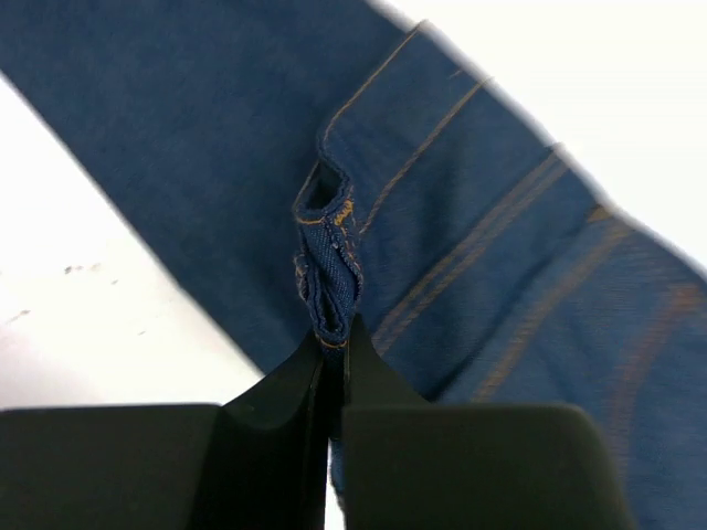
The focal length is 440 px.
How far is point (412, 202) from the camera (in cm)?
23.3
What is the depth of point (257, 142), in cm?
23.8
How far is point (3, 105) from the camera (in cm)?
23.6
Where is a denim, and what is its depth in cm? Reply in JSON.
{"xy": [298, 149], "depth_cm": 23.7}
